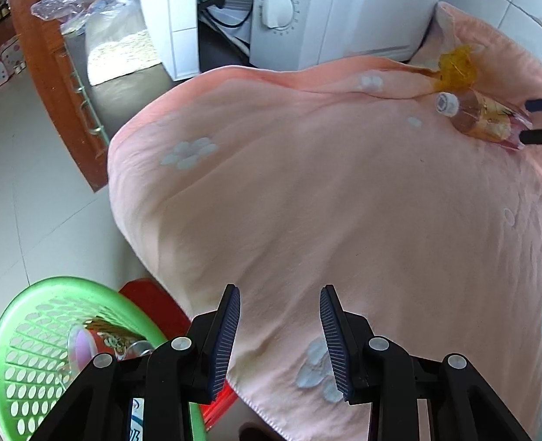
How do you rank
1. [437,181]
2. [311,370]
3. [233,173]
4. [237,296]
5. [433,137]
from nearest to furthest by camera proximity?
1. [237,296]
2. [311,370]
3. [233,173]
4. [437,181]
5. [433,137]

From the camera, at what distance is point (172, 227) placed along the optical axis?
0.178 metres

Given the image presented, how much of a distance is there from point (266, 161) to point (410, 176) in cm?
13.2

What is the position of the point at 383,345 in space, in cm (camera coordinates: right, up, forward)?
(3.5, -4.0, 7.4)

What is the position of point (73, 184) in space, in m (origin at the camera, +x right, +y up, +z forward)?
(-0.971, 0.181, 1.051)

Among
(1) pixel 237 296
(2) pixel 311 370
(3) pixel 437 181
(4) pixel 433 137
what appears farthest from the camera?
(4) pixel 433 137

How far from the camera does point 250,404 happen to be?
159 millimetres

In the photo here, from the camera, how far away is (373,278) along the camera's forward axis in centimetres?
16.8

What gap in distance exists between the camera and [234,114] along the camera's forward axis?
0.755 feet

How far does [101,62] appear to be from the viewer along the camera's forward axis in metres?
0.245

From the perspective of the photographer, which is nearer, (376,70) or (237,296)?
(237,296)

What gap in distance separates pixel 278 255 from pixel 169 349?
10.6 centimetres

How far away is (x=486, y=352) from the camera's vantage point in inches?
5.61

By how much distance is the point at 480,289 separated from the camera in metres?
0.170

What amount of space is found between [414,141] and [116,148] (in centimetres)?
29.7

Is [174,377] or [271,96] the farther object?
[271,96]

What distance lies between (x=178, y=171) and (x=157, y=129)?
0.058m

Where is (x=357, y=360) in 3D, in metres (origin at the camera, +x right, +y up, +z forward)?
(0.027, -0.043, 0.072)

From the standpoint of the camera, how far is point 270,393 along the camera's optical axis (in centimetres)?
14.4

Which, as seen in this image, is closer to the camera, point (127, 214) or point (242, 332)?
point (242, 332)

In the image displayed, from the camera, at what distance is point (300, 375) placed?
139 millimetres

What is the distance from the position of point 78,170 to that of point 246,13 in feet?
4.093

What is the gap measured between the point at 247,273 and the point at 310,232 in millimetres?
51
